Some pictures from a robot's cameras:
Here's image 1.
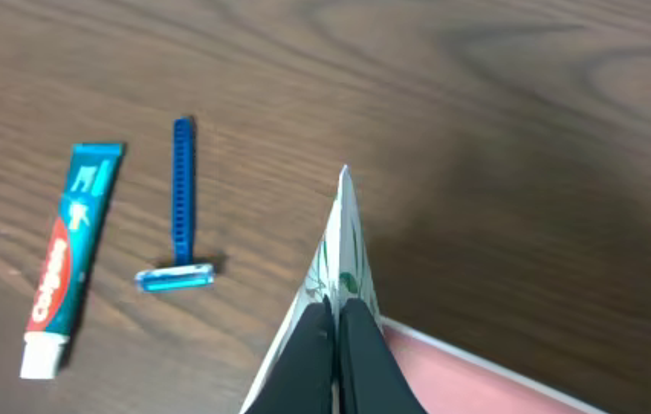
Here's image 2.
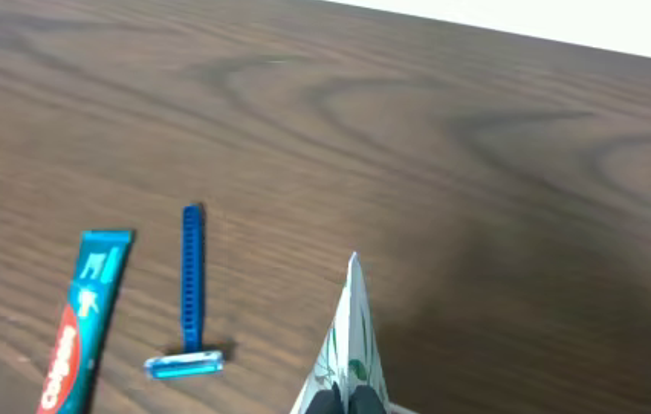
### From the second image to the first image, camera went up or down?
down

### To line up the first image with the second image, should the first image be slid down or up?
down

